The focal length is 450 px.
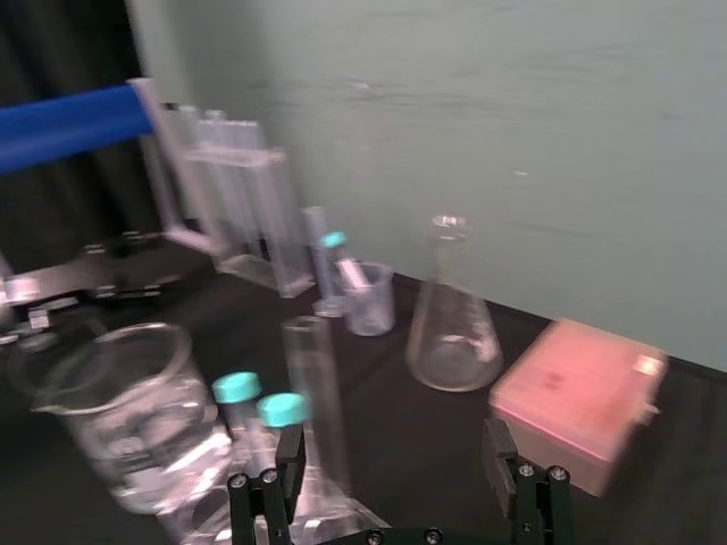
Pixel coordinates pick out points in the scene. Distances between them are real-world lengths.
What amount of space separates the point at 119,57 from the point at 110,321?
0.887 m

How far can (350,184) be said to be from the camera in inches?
36.69

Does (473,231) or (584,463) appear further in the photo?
(473,231)

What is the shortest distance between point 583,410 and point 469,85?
0.527 meters

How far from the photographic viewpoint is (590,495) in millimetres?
306

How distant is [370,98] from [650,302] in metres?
0.561

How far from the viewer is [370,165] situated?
869 millimetres

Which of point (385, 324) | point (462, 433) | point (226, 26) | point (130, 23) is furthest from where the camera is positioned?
point (130, 23)

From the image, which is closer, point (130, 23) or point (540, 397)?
point (540, 397)

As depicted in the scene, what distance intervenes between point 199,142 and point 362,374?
0.340 metres

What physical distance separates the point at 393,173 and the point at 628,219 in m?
0.404

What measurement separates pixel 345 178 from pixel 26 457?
2.288 feet

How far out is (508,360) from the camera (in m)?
0.427

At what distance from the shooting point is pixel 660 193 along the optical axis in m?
0.573

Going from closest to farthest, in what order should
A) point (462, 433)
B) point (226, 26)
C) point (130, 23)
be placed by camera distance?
point (462, 433), point (226, 26), point (130, 23)

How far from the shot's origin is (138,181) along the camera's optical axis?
94.3 centimetres

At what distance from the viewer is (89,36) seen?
1.029m

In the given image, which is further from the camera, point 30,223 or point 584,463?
point 30,223

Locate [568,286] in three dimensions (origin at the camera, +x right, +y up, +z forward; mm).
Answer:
(324, -11, 720)

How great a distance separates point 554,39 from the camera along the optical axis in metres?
0.568

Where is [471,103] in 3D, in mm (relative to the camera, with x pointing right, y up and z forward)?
(159, 268, 680)

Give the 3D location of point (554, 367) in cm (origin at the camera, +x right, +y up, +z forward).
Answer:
(14.3, -6.7, 34.1)

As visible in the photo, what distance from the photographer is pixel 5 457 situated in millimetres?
404
